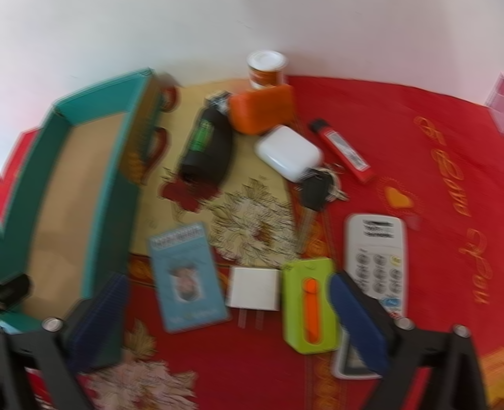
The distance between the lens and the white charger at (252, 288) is 6.4 in.
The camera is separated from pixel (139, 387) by 5.7 in.
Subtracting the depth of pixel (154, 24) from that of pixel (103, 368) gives -2.2 in.
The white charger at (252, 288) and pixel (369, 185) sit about 5.5 in from each other.
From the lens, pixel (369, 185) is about 8.1 in away.
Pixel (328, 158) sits 8.8 in from the camera.
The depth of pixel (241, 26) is 8.7 in.
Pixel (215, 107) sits 8.3 in from the camera.
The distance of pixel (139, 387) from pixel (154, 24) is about 14.7 in.
